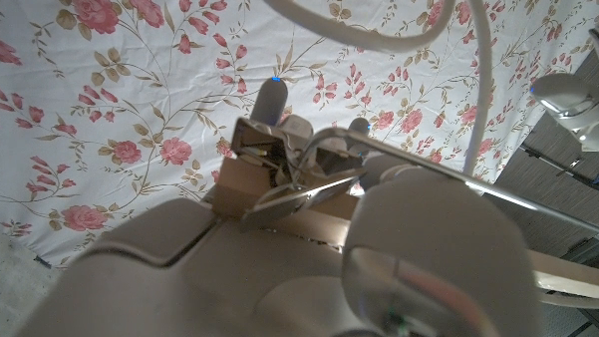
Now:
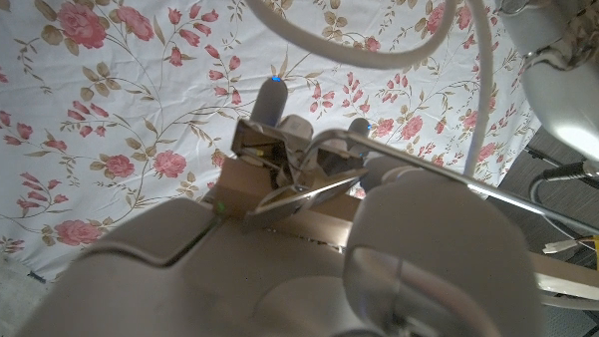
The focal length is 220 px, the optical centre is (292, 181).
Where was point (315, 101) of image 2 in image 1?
[318, 92]
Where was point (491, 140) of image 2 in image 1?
[489, 135]
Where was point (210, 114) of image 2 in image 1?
[216, 102]
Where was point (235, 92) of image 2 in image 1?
[241, 81]
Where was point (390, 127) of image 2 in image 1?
[390, 119]
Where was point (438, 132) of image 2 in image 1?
[436, 126]
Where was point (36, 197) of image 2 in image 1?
[45, 181]
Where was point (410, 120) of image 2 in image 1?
[410, 113]
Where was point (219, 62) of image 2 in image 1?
[226, 50]
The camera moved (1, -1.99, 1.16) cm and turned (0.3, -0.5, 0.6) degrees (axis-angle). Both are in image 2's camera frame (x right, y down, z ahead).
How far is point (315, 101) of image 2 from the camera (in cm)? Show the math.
Same point in image 1: (318, 92)
Lens distortion: small, but non-square pixels can throw off triangulation
Depth by eye ~ 46.3 cm
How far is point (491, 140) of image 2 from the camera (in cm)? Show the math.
Same point in image 1: (489, 135)
Lens distortion: small
With the camera's turn undone = (489, 135) rotated by (-0.3, 0.5, -0.6) degrees = (492, 134)
Disparity in y = 134 - 140 = -6 px, too small to triangulate
Depth by eye ~ 74.8 cm
